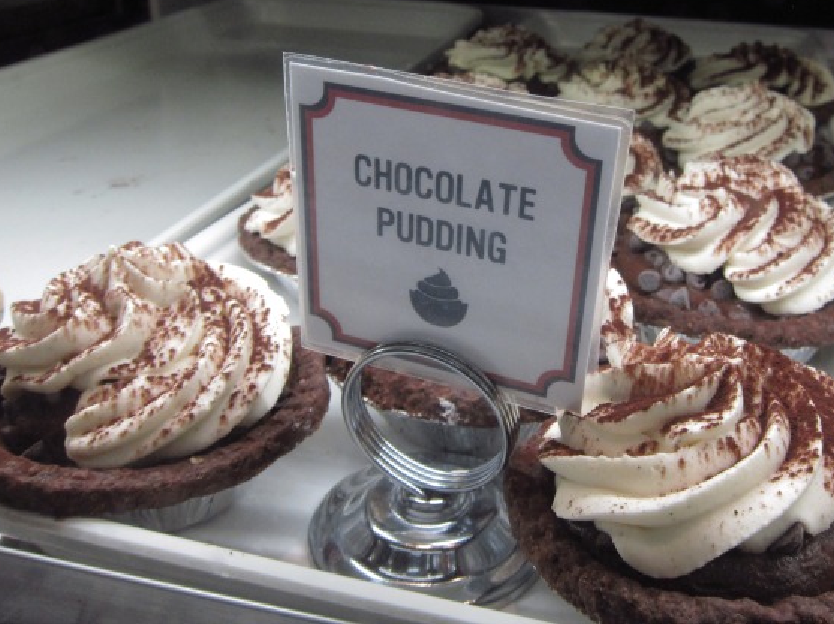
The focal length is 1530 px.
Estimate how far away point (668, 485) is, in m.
0.381
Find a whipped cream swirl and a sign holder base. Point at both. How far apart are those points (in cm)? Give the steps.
Whipped cream swirl: at (707, 452), depth ≈ 38.3 cm
Sign holder base: at (422, 503), depth ≈ 42.8 cm
Difference across the image ≈ 7.5 cm
Depth difference = 42.8 - 38.3 = 4.5 cm
Straight-line distance = √(difference across the image² + depth difference²) = √(7.5² + 4.5²) = 8.7 cm
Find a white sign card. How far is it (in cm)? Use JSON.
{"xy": [452, 223], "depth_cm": 36.7}
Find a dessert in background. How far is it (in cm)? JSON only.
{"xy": [741, 258], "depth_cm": 54.1}
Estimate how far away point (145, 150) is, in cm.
66.6
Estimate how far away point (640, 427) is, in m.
0.394
